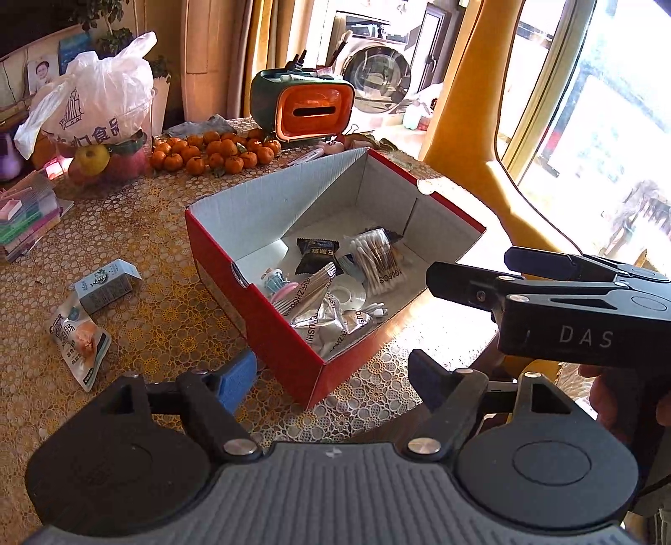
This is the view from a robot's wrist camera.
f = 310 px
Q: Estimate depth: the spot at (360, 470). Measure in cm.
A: 5.2
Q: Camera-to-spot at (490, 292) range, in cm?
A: 12.3
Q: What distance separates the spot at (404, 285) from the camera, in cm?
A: 40.6
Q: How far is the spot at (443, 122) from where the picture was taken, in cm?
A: 72.9
